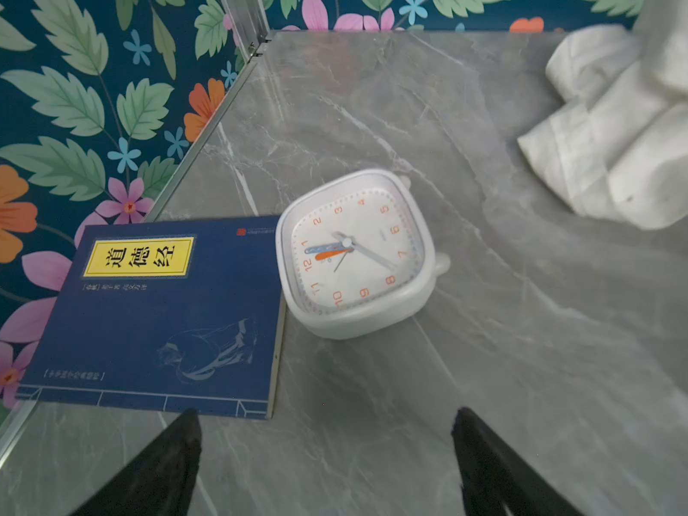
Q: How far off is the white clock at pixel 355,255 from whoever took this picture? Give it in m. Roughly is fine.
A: 0.18
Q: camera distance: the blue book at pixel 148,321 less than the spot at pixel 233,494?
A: No
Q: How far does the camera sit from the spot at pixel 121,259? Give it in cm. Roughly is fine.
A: 22
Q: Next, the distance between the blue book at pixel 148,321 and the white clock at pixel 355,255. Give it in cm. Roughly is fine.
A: 15
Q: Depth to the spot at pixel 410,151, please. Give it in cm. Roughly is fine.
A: 25
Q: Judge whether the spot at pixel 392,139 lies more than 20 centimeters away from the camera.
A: Yes
